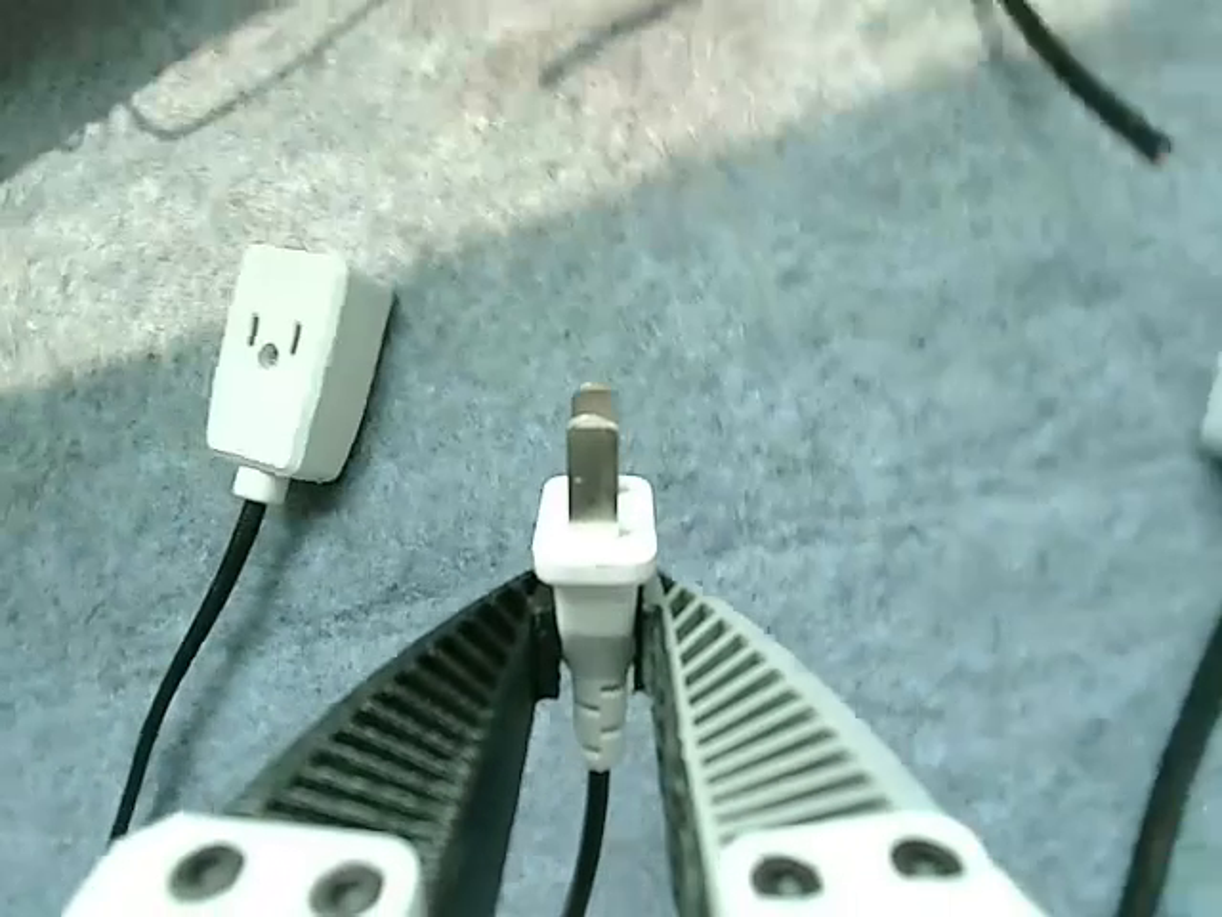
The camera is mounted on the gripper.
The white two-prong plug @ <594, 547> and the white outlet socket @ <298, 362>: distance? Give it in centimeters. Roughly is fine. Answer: 11 centimeters
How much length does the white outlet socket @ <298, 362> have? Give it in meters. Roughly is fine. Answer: 0.06 meters
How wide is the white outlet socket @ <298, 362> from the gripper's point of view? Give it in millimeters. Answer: 34 millimeters
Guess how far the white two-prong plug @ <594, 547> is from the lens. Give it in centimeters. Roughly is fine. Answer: 11 centimeters
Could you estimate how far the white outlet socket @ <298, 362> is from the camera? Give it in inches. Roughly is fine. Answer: 7 inches
